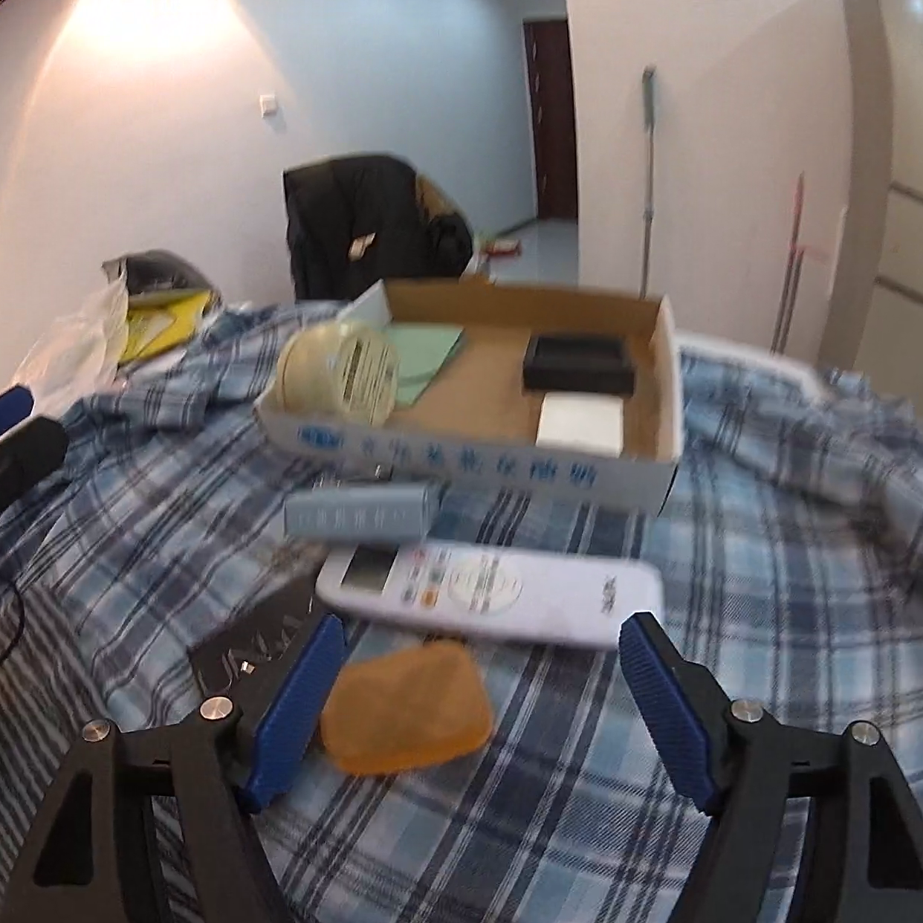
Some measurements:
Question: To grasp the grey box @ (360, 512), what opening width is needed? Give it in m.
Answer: 0.026 metres

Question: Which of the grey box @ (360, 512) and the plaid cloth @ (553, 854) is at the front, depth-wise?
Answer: The plaid cloth

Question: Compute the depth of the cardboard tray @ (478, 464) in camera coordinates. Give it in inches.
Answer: 8.9 inches

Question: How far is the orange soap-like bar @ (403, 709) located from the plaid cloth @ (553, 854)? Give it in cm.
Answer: 7.6 centimetres

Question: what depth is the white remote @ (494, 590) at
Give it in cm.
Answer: 17.8 centimetres

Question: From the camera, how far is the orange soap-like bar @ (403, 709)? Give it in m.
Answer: 0.153 metres

